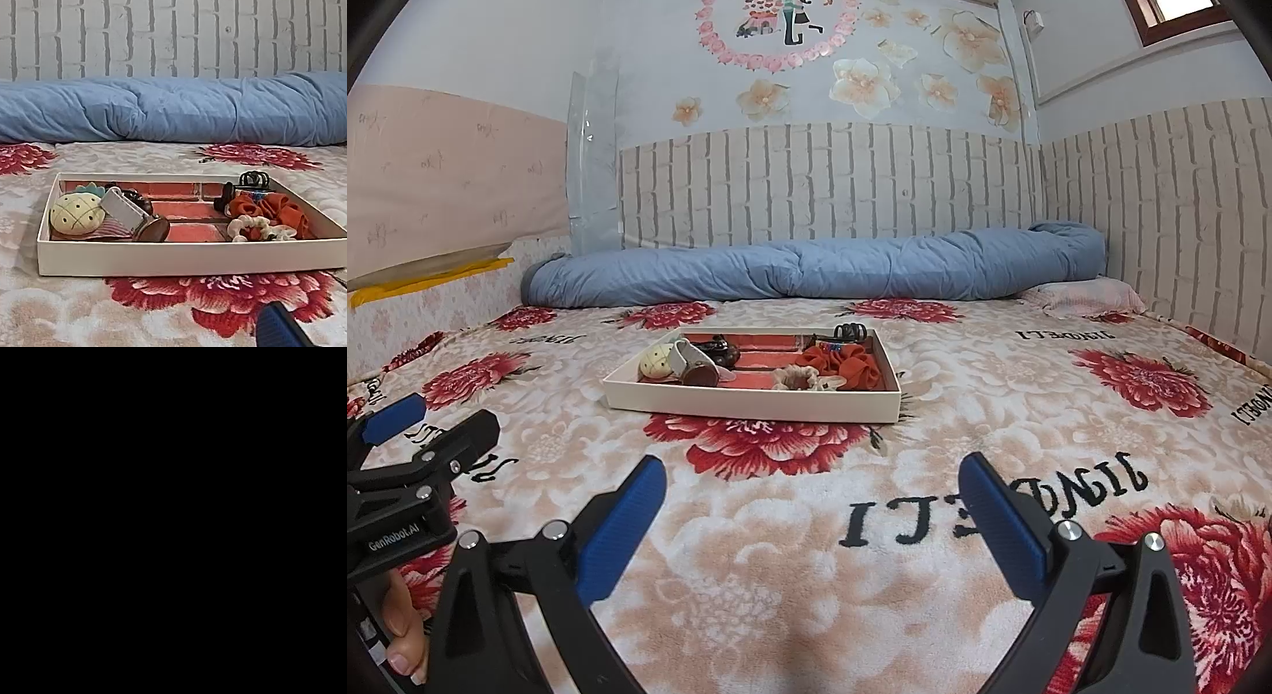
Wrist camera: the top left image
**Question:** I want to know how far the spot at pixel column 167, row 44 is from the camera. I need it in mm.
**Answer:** 1366 mm.

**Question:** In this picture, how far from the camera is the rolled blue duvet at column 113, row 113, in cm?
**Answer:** 94.7 cm from the camera.

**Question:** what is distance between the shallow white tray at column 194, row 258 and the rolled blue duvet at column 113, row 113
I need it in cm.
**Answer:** 65.1 cm or so.

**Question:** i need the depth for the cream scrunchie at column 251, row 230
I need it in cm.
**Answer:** That's 43.0 cm.

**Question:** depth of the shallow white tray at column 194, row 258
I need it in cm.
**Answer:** It's about 35.9 cm away.

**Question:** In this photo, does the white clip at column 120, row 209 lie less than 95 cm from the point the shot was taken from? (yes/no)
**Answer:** yes

